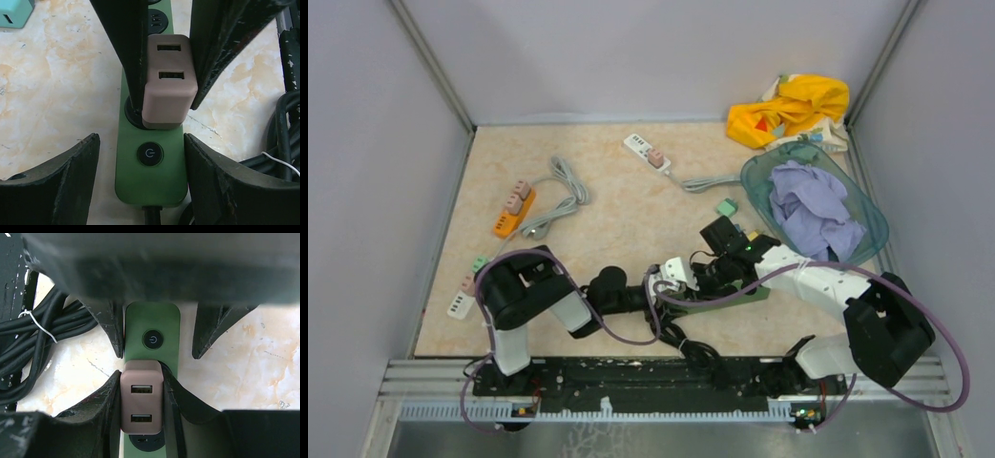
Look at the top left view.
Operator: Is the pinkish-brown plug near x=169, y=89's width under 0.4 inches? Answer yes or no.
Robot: no
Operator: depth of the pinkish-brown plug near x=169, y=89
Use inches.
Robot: 3.7 inches
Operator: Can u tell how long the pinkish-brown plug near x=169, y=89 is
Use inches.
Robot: 2.2 inches
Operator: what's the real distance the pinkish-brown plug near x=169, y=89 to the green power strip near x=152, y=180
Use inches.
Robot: 2.2 inches
